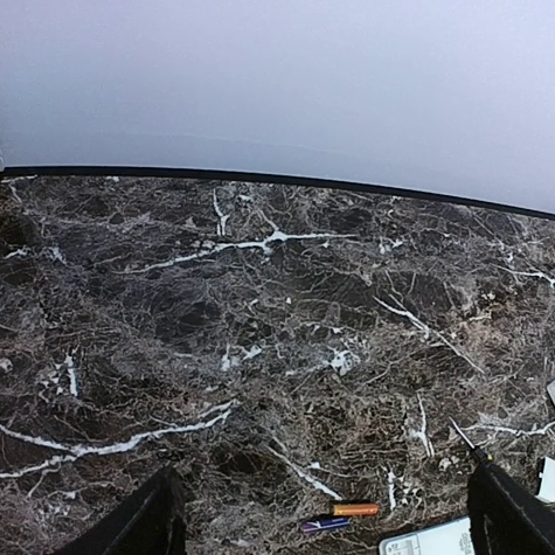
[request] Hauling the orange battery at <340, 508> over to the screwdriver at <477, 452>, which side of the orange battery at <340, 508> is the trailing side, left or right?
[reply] left
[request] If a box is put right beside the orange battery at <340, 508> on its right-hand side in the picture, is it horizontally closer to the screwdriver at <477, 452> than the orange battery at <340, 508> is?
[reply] yes
